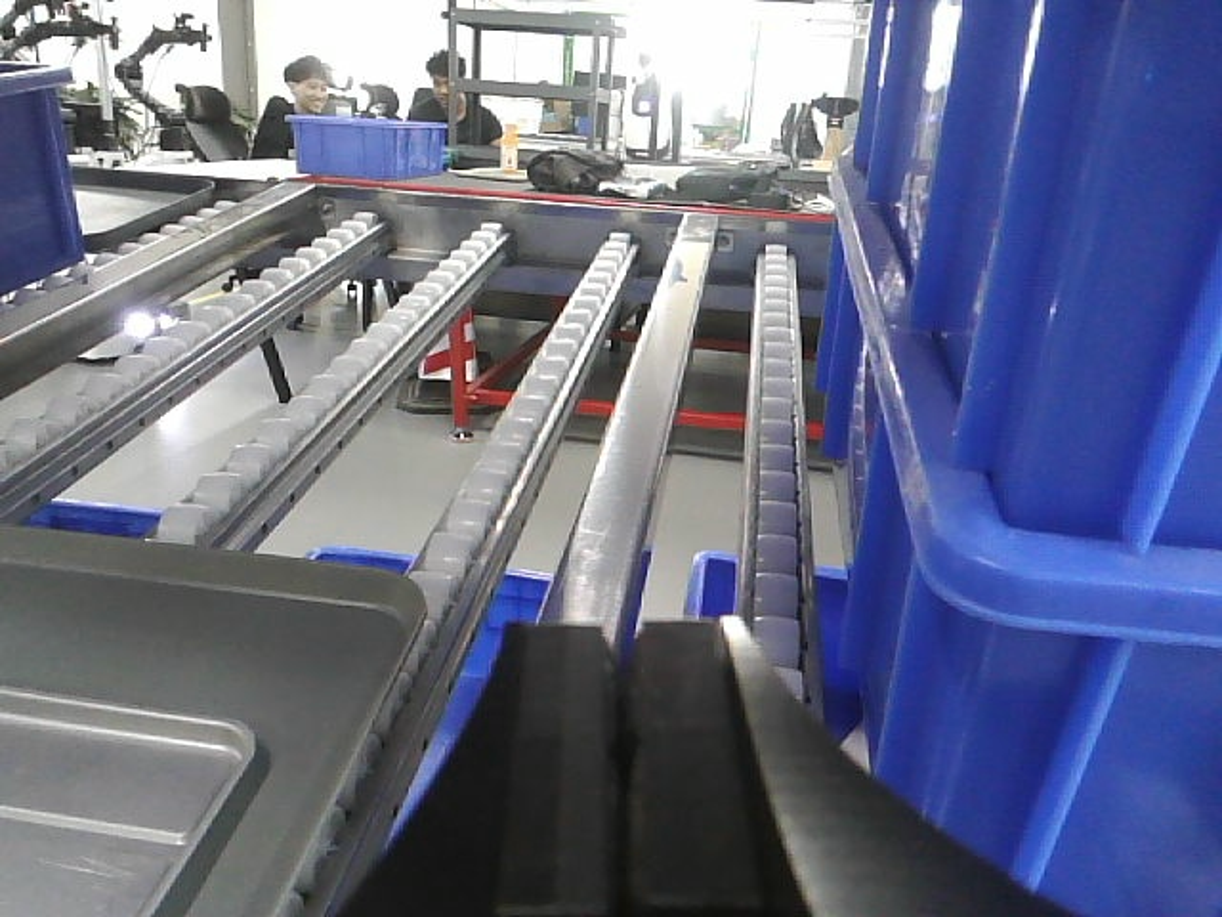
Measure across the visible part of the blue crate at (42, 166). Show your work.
Physical span ≈ 18.3 cm
Opposite edges: (42, 67), (42, 277)
Span in pixels = 277 − 67 = 210 px
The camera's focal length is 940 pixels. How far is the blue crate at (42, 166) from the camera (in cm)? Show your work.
Distance = focal length × physical span ÷ span in pixels = 940 × 18.3 ÷ 210 = 81.9 cm
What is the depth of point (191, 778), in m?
0.33
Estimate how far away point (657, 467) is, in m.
0.56
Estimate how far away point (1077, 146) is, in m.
0.21
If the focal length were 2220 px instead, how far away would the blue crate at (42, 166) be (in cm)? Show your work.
Distance = focal length × physical span ÷ span in pixels = 2220 × 18.3 ÷ 210 = 193.5 cm
